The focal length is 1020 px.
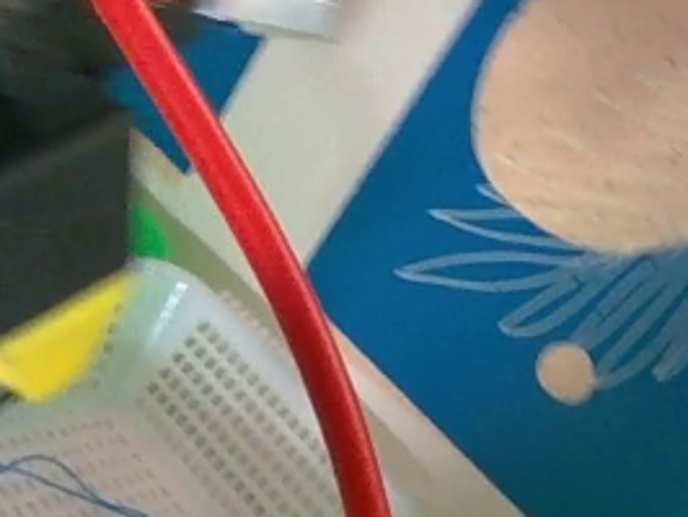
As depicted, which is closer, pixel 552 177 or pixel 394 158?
pixel 552 177

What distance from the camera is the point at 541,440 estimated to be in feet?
2.017

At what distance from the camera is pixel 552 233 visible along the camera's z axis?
60.8cm

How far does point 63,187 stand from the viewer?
0.674ft

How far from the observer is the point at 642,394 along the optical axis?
579 mm

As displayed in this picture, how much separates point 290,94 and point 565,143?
0.206 m

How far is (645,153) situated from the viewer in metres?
0.575

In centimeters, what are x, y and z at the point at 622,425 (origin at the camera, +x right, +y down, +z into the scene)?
(16.3, 9.8, 58.6)

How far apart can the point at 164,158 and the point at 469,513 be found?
35.0cm

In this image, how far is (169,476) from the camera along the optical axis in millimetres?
663

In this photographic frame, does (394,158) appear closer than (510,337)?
No

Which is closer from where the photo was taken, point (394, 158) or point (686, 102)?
point (686, 102)

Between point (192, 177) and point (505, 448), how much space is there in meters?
0.310

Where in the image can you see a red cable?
(332,420)

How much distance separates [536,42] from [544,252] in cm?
12.6

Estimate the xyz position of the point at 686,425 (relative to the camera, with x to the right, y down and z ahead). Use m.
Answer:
(0.194, 0.094, 0.565)

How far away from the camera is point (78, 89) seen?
0.210 meters

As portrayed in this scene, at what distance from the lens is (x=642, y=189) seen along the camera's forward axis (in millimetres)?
577
